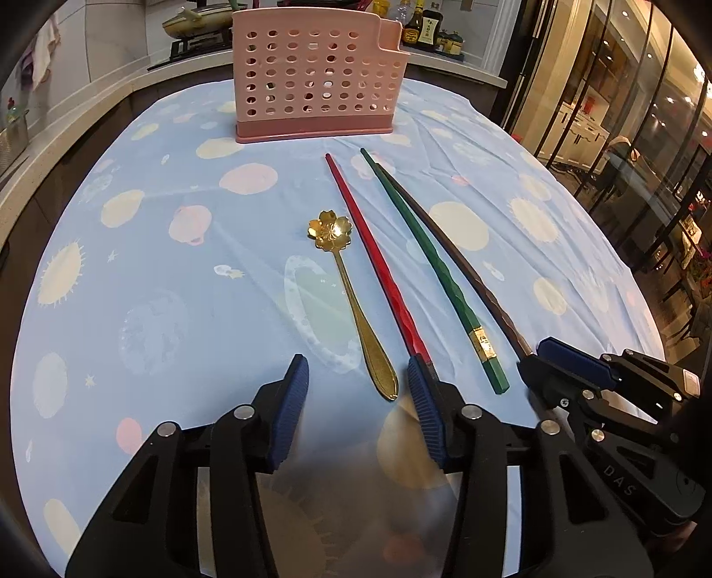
[request] What's the depth to the tablecloth at (155, 276) (inches)? Number only.
[reply] 5.4
[request] Kindly provide the distance between the flower-bowled spoon at (351, 303) and the tablecloth at (155, 276). Give it in inches. Number only.
[reply] 4.9
[request] I want to know how far the perforated utensil holder at (313, 75) is from the surface at (125, 337). Give it in inches. Number only.
[reply] 10.4
